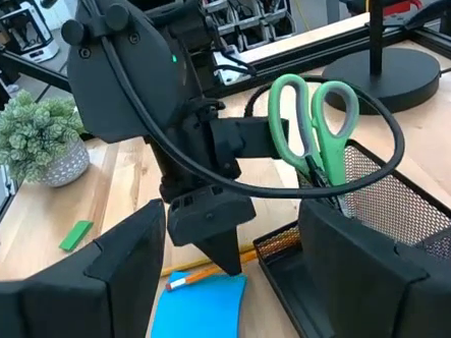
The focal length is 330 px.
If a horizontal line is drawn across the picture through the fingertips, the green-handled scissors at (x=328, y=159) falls above it.
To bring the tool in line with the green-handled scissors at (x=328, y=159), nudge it right.
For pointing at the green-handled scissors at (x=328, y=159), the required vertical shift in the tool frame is down.
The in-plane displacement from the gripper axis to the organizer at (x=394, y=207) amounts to 13.1 cm right and 6.2 cm down.
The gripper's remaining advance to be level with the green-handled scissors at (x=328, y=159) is 12.7 cm.
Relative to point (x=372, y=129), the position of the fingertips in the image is lower.
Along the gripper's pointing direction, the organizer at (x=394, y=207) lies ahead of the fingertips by 11.5 cm.
